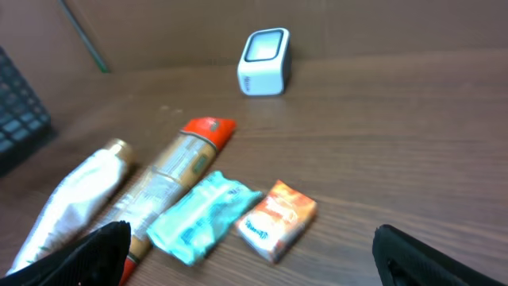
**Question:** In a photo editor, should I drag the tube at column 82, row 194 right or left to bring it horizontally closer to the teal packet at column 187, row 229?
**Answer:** right

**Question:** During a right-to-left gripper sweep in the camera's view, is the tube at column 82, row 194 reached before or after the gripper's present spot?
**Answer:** after

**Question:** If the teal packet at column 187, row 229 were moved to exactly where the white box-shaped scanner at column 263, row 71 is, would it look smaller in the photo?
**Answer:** yes

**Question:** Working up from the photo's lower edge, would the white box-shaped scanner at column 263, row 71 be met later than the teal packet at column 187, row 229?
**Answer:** yes

